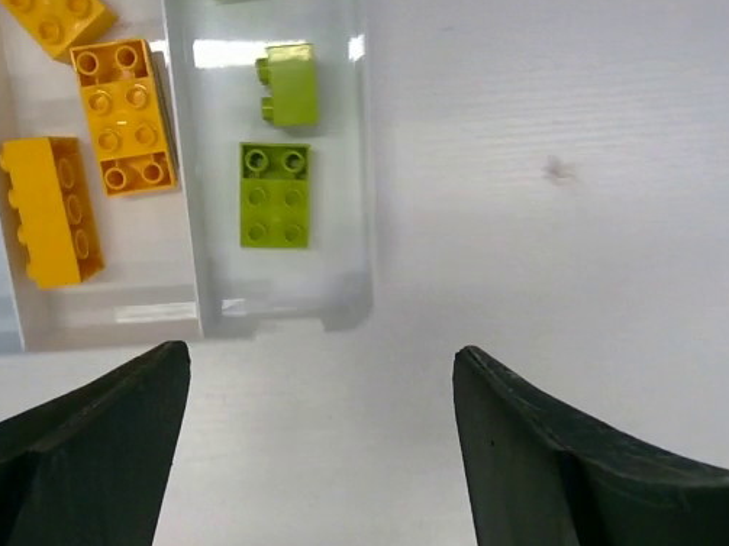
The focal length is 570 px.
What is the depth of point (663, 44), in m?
0.265
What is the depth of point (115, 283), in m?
0.277
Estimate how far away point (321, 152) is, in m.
0.268
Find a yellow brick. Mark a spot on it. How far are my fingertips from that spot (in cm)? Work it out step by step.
Where the fingertips would meet: pixel (316, 356), depth ≈ 14.9 cm
Yellow brick: pixel (48, 194), depth ≈ 23.4 cm
Ahead = object depth - fingertip depth = 23.4 - 14.9 = 8.5 cm
Right of the fingertips ≈ -11.4 cm
Down from the fingertips ≈ -5.7 cm
Straight-line distance = sqrt(ahead^2 + right^2 + down^2) = sqrt(8.5^2 + (-11.4)^2 + (-5.7)^2) = 15.3 cm
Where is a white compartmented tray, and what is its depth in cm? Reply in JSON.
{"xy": [177, 278], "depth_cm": 27.8}
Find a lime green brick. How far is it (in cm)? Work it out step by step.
Location: (274, 170)
Edge pixels: (275, 145), (275, 246)
Span in the image = 246 - 145 = 101 px
True span ≈ 4.5 cm
Distance from the camera = focal length * true span / span in the image = 570 * 4.5 / 101 = 25.4 cm
